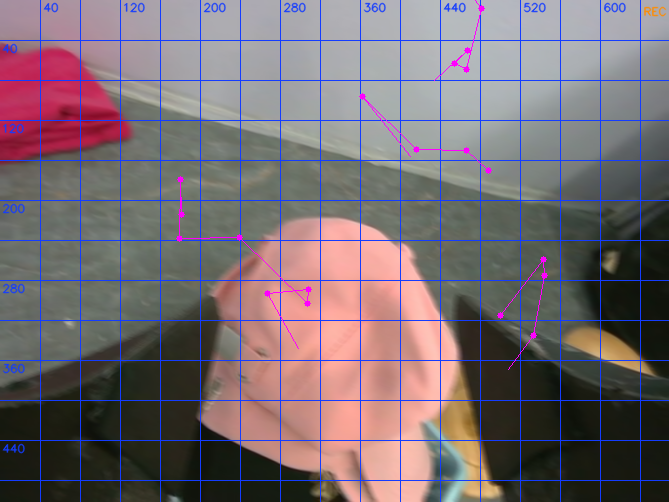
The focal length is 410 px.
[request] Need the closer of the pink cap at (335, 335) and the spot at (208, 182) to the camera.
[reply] pink cap at (335, 335)
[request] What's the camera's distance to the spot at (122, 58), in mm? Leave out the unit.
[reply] 541
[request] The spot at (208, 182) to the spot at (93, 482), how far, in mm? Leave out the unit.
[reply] 512
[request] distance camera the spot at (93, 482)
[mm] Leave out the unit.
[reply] 73
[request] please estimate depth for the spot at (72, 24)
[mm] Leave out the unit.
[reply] 503
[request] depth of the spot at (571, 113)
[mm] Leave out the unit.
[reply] 632
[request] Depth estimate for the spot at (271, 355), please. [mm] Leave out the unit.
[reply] 252
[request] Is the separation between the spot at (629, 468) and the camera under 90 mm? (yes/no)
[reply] yes
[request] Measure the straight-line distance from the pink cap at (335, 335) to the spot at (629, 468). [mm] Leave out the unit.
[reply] 202
